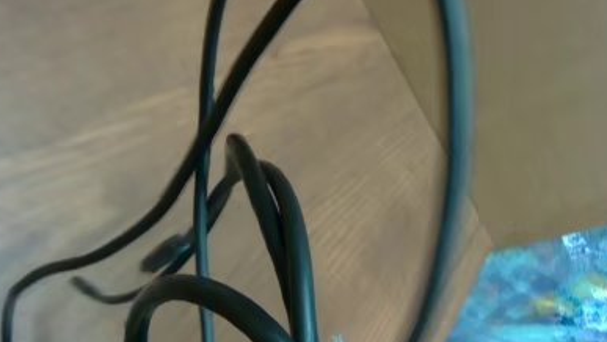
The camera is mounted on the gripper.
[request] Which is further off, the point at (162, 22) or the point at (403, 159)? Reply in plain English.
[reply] Looks like the point at (403, 159).
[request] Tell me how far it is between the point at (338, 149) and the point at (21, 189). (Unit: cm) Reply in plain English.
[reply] Straight line: 35.9 centimetres.
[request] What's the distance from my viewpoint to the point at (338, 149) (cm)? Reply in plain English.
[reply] 62.8 centimetres.
